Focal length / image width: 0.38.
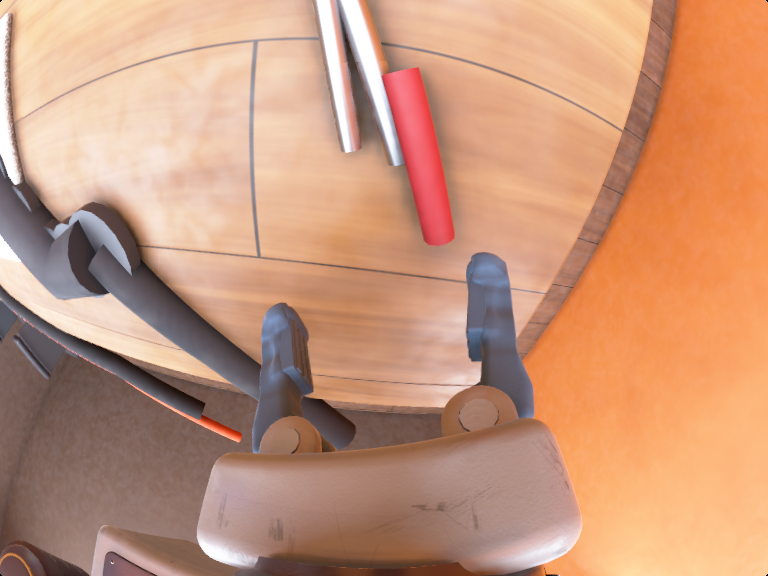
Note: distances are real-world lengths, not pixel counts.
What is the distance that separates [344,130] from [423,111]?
3.3 centimetres

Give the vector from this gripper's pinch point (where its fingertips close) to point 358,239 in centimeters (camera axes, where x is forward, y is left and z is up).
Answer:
(3.2, 1.3, 3.1)

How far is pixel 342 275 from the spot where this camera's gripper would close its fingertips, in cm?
5.4

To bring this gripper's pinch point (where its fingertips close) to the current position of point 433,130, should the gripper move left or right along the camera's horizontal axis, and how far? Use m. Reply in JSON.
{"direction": "right", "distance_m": 0.021}

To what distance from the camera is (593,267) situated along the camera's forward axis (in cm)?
99.5

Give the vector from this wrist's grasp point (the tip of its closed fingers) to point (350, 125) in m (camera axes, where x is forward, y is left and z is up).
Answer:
(-0.018, 0.013, 0.071)

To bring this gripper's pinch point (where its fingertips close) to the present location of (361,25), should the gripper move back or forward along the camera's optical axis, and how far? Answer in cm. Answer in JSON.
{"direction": "back", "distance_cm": 4.8}

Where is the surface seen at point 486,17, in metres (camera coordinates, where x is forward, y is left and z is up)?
(0.079, -0.044, 0.116)

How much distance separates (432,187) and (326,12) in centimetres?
8.5

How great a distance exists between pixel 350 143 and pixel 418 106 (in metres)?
0.033

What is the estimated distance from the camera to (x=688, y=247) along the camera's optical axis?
1.720 feet

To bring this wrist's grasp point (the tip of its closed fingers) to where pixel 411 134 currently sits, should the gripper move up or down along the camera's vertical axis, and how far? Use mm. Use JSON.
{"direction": "up", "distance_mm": 64}

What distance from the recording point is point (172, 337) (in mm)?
179

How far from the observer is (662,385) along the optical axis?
0.570 m

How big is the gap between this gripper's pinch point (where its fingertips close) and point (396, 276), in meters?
0.050

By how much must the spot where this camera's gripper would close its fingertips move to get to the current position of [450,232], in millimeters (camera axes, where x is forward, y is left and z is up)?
(10, -33, 31)

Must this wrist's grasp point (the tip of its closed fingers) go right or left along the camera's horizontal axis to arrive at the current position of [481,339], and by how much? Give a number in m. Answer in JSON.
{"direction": "right", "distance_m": 0.030}

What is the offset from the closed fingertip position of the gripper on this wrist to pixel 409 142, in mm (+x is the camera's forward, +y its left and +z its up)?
(-18, -11, 62)

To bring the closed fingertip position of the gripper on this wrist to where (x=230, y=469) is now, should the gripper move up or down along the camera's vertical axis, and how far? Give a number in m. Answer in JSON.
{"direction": "down", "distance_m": 0.034}

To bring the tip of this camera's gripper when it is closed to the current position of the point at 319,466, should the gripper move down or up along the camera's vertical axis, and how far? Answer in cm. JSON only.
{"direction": "down", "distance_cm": 2.8}
